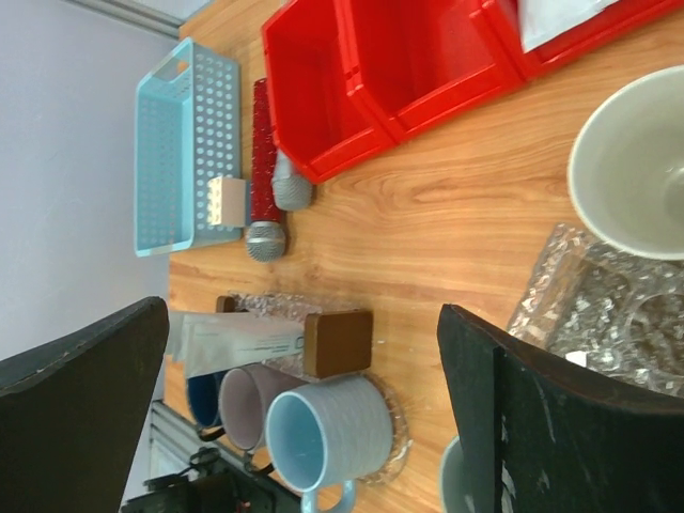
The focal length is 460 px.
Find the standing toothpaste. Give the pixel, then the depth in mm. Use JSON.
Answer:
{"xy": [239, 340], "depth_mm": 419}

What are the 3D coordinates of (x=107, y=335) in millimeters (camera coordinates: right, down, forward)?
(-56, 19, 106)

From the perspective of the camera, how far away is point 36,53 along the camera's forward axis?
0.719 meters

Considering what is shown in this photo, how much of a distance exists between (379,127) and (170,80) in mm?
477

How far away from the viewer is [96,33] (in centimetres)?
78.0

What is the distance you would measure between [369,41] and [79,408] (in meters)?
0.394

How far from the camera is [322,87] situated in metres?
0.515

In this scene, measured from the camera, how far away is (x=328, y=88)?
0.520 meters

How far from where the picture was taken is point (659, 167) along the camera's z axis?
10.44 inches

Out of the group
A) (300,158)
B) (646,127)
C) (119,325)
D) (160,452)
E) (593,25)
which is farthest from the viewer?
(160,452)

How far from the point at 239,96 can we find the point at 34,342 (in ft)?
1.729

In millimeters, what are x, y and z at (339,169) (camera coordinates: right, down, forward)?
(-3, -91, 483)

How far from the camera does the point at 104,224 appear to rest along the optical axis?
0.803 m

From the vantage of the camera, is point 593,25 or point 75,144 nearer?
point 593,25

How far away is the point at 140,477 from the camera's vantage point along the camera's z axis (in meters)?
0.871

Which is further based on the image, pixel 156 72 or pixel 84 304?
pixel 84 304

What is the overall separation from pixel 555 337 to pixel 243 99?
0.543 meters

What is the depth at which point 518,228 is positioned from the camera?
0.374 meters
